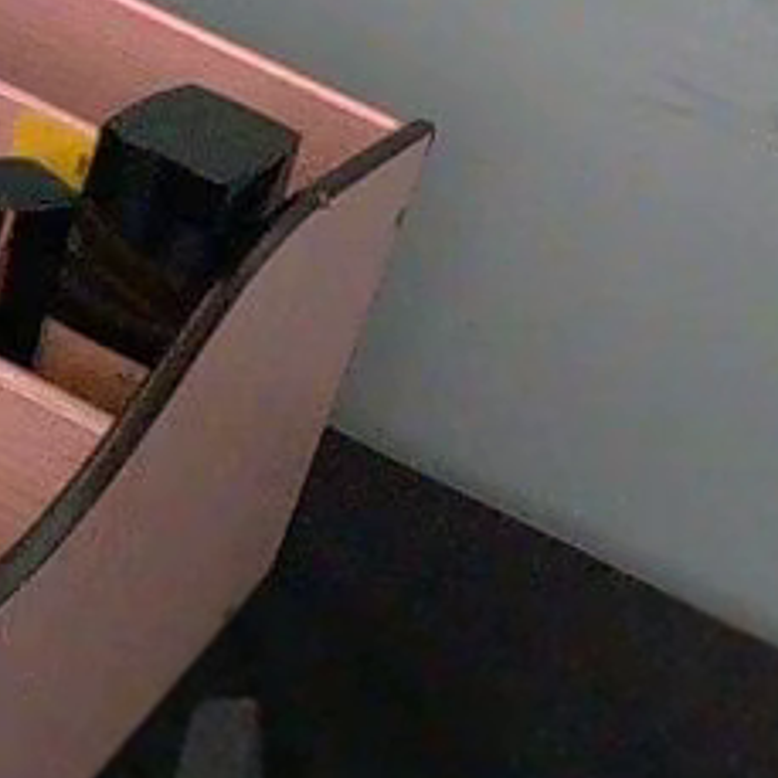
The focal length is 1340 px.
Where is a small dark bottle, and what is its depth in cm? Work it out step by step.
Pixel: (185, 185)
Edge pixels: (102, 344), (224, 101)
Size in pixels = √((224 - 102)² + (344 - 101)²) = 272 px
Physical size ≈ 5.0 cm
Distance from the camera = focal length × physical size / size in pixels = 1340 × 5.0 / 272 = 24.6 cm
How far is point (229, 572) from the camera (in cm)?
32.0
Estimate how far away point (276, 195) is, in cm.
25.1
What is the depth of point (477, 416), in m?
0.46
